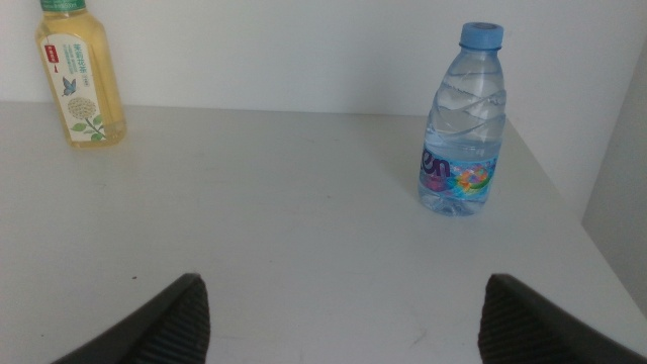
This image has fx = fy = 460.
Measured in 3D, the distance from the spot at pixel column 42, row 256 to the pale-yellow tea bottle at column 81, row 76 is 0.205m.
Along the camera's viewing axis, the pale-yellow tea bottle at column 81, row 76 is 0.484m out.
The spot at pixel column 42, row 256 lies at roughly 0.376m from the camera.
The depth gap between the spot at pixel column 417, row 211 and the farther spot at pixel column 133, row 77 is 0.186m.
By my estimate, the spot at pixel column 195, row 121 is 0.612m from the camera.
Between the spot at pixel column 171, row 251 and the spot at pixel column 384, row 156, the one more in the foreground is the spot at pixel column 171, row 251.
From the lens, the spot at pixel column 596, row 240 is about 0.642m away.
